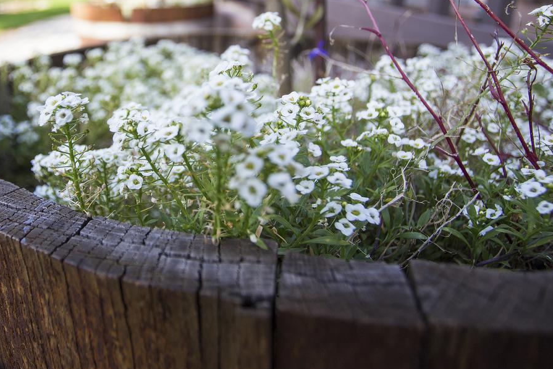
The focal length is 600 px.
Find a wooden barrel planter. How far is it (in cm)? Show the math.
Position in the image: (138, 20)
Opposite edges: (75, 23), (214, 15)
Apparent size = √((214 − 75)² + (23 − 15)²) = 139 px
Physical size ≈ 69.1 cm
Depth = focal length × physical size / apparent size = 600 × 69.1 / 139 = 298.3 cm
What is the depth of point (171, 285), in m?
0.839
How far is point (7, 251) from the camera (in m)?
0.922
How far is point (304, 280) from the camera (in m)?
0.843
